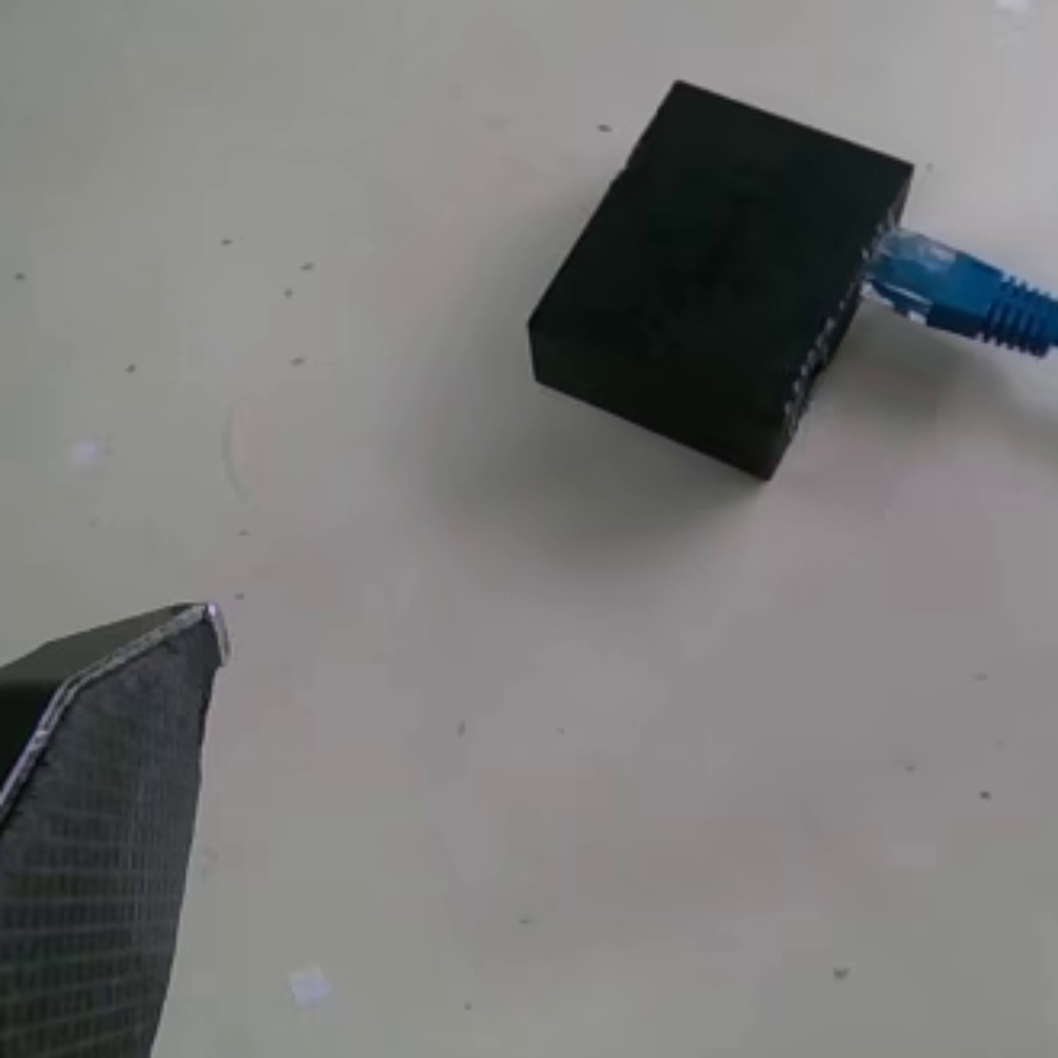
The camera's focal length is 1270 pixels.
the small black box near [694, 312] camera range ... 19.8 centimeters.
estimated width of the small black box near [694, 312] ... 4.4 centimeters.
